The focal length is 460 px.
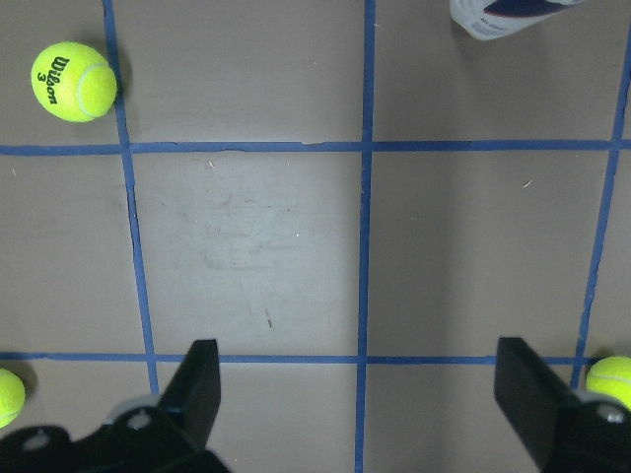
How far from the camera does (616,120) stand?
0.441 meters

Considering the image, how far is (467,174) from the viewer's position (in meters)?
0.459

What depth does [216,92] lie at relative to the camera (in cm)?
44.2

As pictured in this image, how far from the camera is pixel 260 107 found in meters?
0.445

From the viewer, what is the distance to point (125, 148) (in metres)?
0.459

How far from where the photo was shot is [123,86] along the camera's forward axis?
0.442 m

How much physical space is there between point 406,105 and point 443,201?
4.02 inches

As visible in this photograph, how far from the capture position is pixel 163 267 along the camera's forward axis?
0.495m

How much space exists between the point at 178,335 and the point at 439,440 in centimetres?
33.0

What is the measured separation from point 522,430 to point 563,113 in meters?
0.399

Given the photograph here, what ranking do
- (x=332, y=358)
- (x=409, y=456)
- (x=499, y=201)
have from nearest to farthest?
(x=499, y=201), (x=332, y=358), (x=409, y=456)

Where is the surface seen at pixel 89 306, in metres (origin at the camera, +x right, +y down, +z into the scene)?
(-0.259, 0.080, 0.510)

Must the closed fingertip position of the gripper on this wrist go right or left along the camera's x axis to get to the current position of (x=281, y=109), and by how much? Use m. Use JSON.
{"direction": "left", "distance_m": 0.052}

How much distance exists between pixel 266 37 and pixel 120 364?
391mm

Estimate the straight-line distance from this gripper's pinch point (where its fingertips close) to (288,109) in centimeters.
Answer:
33.0

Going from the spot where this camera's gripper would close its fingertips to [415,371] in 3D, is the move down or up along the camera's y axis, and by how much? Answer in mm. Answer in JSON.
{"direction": "down", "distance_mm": 116}

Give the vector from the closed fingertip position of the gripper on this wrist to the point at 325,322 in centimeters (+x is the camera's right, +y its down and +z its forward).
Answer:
(-0.9, 5.8, 34.9)

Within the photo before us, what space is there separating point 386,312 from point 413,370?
0.256 ft

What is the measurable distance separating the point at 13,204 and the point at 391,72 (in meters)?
0.408

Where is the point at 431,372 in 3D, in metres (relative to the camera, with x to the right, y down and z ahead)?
(0.122, 0.157, 0.524)

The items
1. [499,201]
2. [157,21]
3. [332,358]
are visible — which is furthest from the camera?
[332,358]

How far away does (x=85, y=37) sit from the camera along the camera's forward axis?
430 millimetres

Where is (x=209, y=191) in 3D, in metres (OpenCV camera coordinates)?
(-0.116, -0.044, 0.470)

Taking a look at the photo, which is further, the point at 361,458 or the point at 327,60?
the point at 361,458

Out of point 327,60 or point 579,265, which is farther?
point 579,265

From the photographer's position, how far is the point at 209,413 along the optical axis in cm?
13.2

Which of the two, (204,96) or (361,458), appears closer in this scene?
(204,96)
